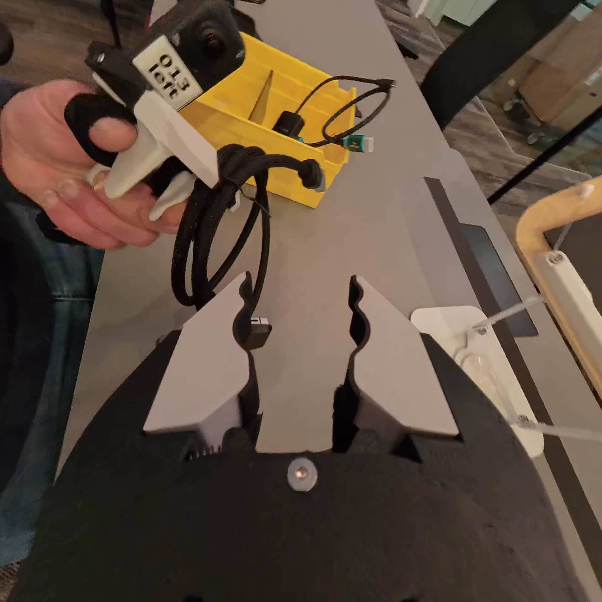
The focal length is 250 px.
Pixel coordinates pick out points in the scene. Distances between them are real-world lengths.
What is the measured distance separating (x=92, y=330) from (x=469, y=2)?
6.002m

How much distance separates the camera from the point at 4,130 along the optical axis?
0.539 feet

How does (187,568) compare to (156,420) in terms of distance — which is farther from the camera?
(156,420)

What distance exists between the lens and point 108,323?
26.7 centimetres

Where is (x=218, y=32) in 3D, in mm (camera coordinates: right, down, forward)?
(-60, -194, 183)

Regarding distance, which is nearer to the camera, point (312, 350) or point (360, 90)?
point (312, 350)

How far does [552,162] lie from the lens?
108.80 inches

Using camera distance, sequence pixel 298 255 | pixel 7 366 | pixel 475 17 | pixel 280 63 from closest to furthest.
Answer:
pixel 7 366, pixel 298 255, pixel 280 63, pixel 475 17

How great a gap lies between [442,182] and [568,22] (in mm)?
3956

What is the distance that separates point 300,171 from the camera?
17.9cm

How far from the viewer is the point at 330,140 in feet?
1.175

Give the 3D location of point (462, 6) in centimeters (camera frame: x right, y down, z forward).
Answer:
(231.7, -421.9, 361.3)

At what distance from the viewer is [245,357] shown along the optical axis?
0.080 meters

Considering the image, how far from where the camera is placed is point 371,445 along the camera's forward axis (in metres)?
0.058

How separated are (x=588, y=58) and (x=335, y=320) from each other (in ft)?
13.058

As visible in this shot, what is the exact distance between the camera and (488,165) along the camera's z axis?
226.9 cm

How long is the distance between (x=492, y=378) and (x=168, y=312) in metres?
0.455
